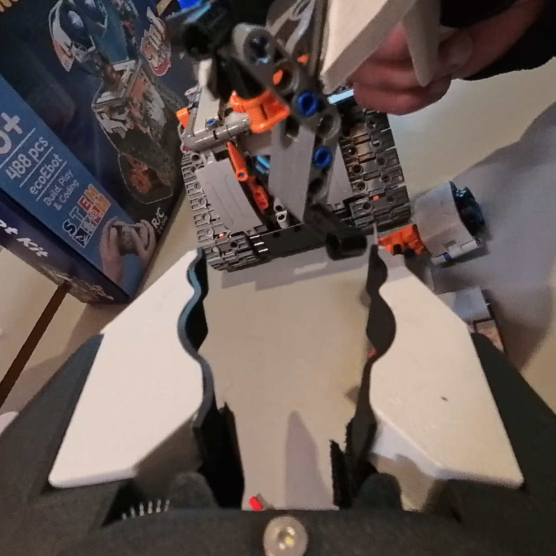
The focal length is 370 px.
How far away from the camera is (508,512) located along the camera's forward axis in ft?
0.176

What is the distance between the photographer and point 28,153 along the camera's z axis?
0.829 ft

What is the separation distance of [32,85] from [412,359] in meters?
0.302

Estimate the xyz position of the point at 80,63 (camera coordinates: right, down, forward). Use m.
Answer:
(-0.151, -0.165, 0.292)

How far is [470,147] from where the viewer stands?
28.9cm

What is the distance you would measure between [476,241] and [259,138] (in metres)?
0.139

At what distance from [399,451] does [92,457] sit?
0.177 ft

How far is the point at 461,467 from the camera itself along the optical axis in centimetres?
6.0

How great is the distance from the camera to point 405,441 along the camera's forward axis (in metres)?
0.064

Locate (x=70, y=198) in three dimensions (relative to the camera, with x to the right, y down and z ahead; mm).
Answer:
(-153, -59, 280)

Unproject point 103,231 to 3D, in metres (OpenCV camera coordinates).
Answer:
(-0.142, -0.038, 0.307)

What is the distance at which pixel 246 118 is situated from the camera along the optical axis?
21.7cm

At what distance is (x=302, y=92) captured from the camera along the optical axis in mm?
82

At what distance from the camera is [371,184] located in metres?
0.244

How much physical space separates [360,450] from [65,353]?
0.892 feet

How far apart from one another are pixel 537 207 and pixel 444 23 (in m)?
0.163

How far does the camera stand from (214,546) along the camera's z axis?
4.8cm
